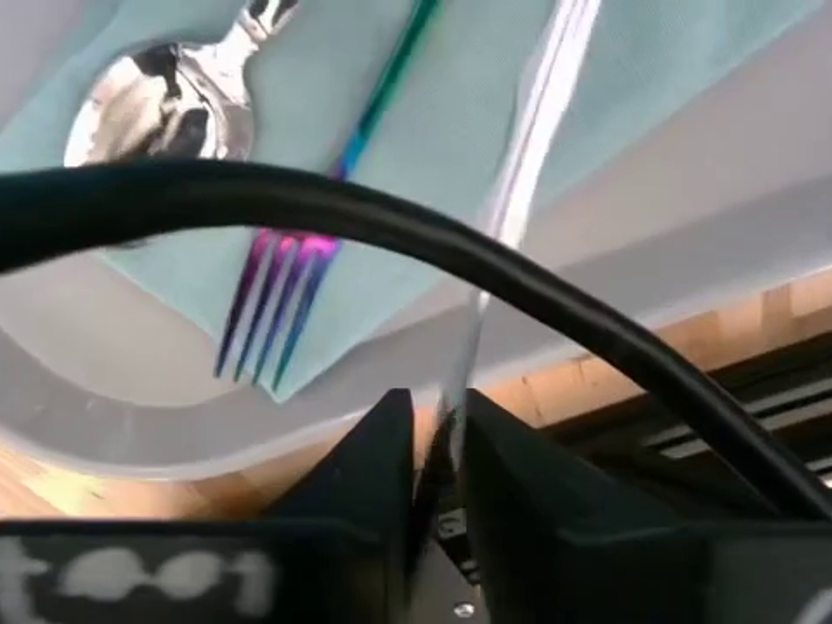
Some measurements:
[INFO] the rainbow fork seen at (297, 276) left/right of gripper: left
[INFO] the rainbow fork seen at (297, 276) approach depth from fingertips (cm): 8
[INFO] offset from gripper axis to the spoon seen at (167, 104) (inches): left 3, up 2
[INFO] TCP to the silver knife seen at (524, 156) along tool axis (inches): 3
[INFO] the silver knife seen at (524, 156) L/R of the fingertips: right
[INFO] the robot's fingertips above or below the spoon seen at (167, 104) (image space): below
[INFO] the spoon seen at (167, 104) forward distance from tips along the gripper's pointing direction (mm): 56
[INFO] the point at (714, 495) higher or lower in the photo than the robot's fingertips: lower
